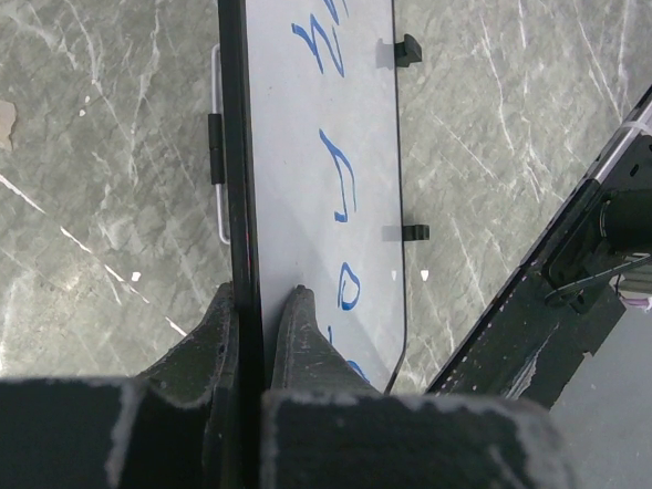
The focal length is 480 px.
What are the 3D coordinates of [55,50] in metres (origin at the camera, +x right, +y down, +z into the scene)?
(-0.187, -0.134, 0.314)

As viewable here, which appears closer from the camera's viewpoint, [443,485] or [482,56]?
[443,485]

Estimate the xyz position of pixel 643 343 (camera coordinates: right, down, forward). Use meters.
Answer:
(0.341, 0.107, 0.538)

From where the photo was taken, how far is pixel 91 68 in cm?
32.3

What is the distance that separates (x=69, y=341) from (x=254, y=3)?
289 millimetres

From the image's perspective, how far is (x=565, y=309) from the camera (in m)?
0.491

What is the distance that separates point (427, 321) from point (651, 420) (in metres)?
0.312

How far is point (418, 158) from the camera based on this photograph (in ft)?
1.404

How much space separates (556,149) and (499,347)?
0.204 meters

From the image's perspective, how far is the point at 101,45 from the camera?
0.325 m

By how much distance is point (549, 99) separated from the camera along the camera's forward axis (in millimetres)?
485

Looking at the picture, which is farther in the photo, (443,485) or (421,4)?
(421,4)

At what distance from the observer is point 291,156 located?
0.469ft

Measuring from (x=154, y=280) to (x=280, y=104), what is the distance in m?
0.246

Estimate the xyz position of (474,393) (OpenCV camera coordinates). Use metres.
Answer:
(0.137, 0.138, 0.454)

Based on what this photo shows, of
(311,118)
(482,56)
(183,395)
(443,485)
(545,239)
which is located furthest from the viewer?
(545,239)

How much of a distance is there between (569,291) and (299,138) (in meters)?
0.418

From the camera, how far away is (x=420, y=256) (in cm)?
43.0

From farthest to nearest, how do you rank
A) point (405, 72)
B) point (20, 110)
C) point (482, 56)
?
point (482, 56) → point (405, 72) → point (20, 110)

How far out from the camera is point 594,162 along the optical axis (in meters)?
0.509

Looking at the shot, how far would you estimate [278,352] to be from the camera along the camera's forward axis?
0.093 m

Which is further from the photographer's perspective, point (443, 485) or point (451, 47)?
point (451, 47)

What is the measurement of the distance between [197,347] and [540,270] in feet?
1.481
